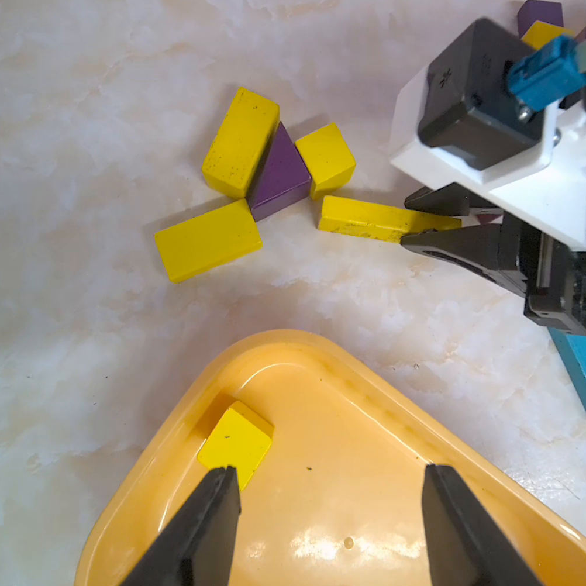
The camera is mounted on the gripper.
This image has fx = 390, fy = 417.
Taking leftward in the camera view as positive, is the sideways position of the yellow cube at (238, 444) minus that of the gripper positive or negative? positive
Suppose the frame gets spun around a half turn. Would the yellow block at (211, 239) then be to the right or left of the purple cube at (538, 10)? right
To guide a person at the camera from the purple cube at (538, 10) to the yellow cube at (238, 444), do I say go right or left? left
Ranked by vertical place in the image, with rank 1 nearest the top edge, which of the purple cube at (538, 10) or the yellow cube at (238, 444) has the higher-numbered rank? the yellow cube
